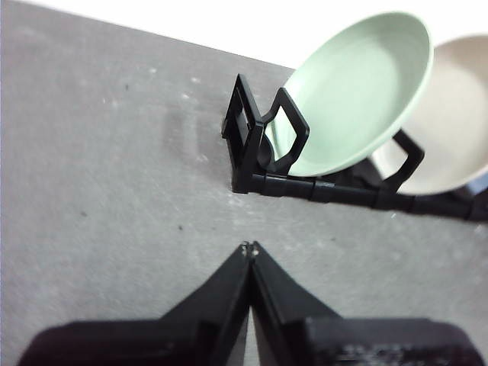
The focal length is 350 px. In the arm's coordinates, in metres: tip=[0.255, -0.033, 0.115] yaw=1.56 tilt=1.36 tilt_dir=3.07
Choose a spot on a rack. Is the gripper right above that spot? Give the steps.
Rack: pixel (358, 186)
Where the gripper would land: below the image
Gap right in the image ~ 0.155 m
Gap up in the image ~ 0.232 m
Image right, in the arm's axes = (cos(yaw), sin(yaw)) = (cos(1.56), sin(1.56)) = (0.011, 1.000)
Image up, in the arm's axes = (-sin(yaw), cos(yaw)) = (-1.000, 0.011)
Move = gap right * image right + gap up * image up = 0.155 * (0.011, 1.000) + 0.232 * (-1.000, 0.011) = (-0.230, 0.158) m
Target = tip + move = (0.255, -0.033) + (-0.230, 0.158) = (0.025, 0.125) m
Length of the move = sqrt((-0.230)**2 + 0.158**2) = 0.279 m
Lined up (within 0.02 m)? 0.279 >= 0.02, so no
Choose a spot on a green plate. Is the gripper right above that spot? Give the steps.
Green plate: pixel (356, 89)
Where the gripper would land: below the image
Gap right in the image ~ 0.119 m
Gap up in the image ~ 0.279 m
Image right, in the arm's axes = (cos(yaw), sin(yaw)) = (cos(1.56), sin(1.56)) = (0.011, 1.000)
Image up, in the arm's axes = (-sin(yaw), cos(yaw)) = (-1.000, 0.011)
Move = gap right * image right + gap up * image up = 0.119 * (0.011, 1.000) + 0.279 * (-1.000, 0.011) = (-0.278, 0.122) m
Target = tip + move = (0.255, -0.033) + (-0.278, 0.122) = (-0.023, 0.089) m
Length of the move = sqrt((-0.278)**2 + 0.122**2) = 0.304 m
Lined up (within 0.02 m)? 0.304 >= 0.02, so no
